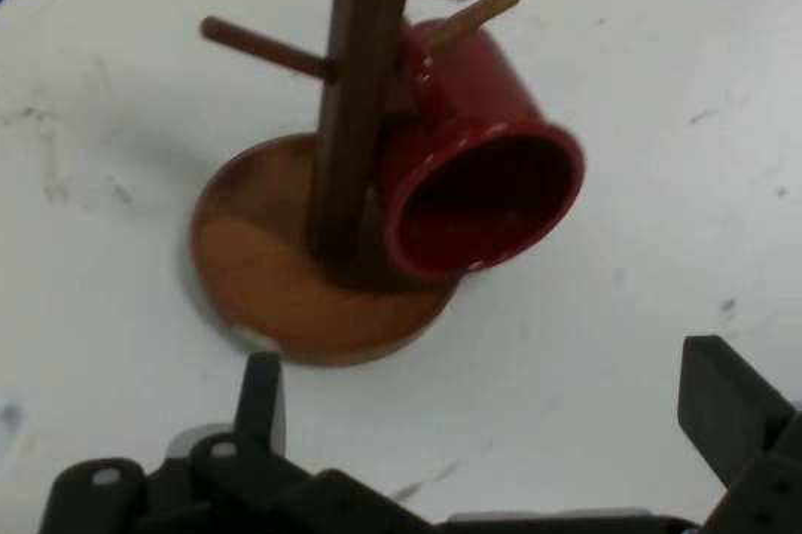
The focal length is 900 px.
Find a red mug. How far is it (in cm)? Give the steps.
Position in the image: (476, 177)
Edge pixels: (457, 274), (503, 55)
Size in the image = √((503 - 457)² + (274 - 55)²) = 224 px
Actual size ≈ 10.6 cm
Distance from the camera = focal length × actual size / size in the image = 900 × 10.6 / 224 = 42.6 cm
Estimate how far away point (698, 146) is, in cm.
58.0
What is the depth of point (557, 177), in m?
0.426
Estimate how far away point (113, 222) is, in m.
0.490
